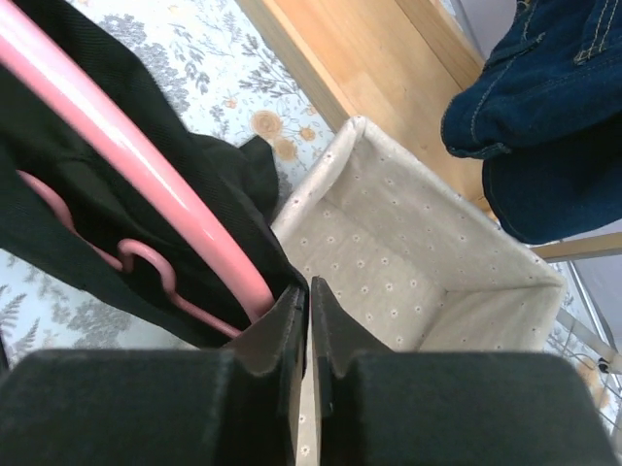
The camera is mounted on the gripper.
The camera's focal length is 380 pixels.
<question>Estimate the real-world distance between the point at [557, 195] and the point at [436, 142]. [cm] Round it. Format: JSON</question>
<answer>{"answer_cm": 31}</answer>
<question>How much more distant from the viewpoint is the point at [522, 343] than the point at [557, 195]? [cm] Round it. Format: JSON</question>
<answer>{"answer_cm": 7}</answer>
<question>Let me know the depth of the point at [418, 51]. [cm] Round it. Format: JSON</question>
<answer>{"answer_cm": 57}</answer>
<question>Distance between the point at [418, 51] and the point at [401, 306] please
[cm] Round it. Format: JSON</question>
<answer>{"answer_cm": 38}</answer>
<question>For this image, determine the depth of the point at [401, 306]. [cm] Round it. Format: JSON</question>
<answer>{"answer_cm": 49}</answer>
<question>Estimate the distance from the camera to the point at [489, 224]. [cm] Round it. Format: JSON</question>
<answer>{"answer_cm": 34}</answer>
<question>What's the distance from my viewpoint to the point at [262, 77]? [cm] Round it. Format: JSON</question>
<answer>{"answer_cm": 50}</answer>
